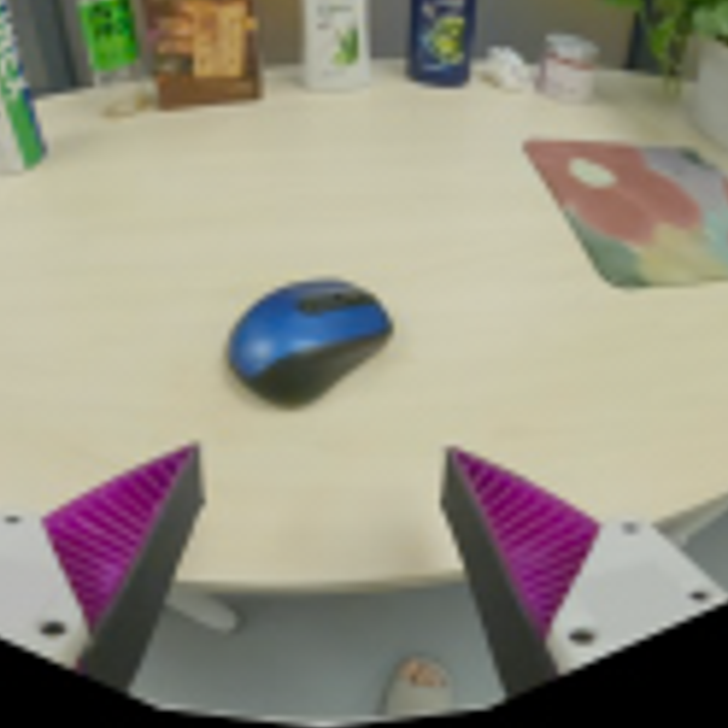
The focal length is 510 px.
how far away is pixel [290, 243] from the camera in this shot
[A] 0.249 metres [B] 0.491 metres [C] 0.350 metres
C
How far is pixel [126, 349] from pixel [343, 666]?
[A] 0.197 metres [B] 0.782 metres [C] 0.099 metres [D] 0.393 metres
B
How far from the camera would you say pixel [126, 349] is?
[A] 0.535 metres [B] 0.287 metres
B
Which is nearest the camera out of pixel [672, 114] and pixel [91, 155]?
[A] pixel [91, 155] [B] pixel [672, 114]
A
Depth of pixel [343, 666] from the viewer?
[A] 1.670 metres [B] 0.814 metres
B
